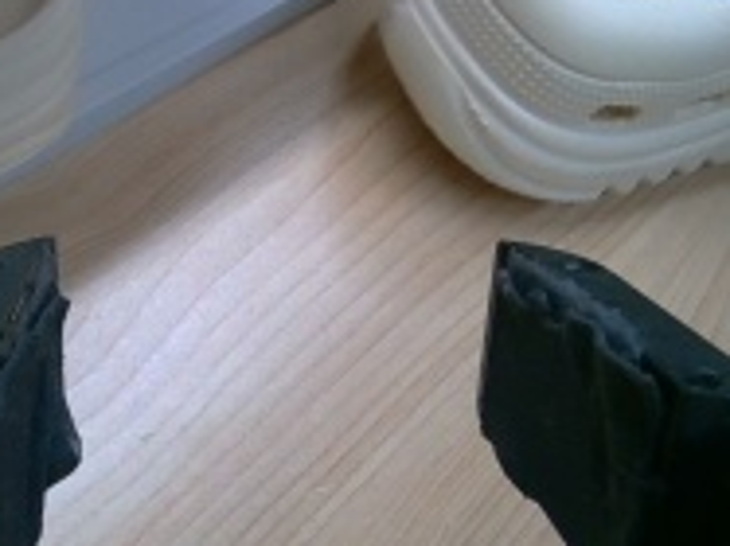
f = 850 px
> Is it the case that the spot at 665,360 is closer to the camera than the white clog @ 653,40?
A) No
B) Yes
B
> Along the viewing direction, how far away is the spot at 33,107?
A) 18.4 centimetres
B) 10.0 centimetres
A
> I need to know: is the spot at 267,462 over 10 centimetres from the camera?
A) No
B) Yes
B
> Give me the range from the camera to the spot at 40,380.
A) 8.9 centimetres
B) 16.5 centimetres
A
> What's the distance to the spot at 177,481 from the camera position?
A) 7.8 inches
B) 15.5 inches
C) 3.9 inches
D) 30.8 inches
A
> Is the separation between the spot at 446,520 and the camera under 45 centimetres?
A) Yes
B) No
A
